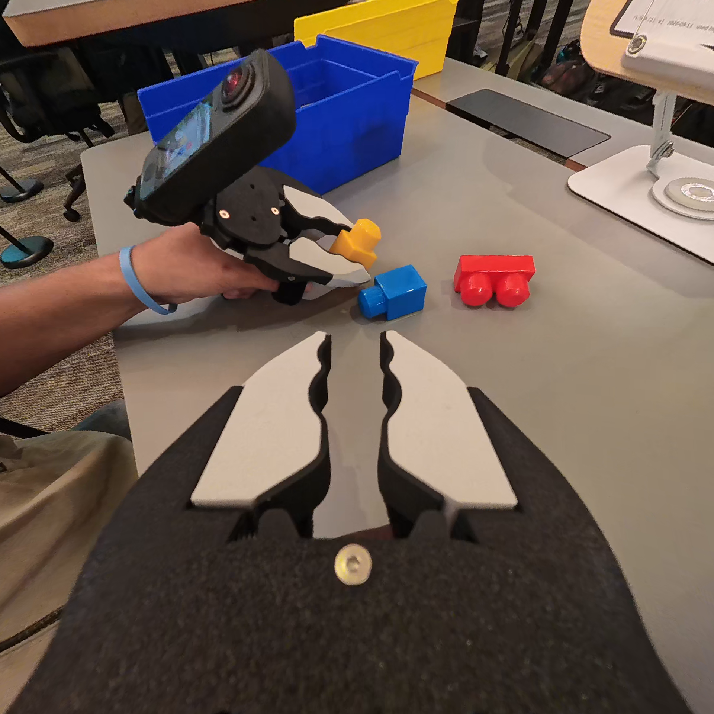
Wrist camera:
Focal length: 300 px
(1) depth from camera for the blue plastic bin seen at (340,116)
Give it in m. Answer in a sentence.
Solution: From the viewpoint of this photo, the blue plastic bin seen at (340,116) is 0.341 m away.
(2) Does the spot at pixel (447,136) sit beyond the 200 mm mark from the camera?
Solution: yes
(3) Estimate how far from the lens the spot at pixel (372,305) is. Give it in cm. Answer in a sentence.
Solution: Measured from the camera, the spot at pixel (372,305) is 26.5 cm away.
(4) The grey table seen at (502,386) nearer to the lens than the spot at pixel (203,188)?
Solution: no
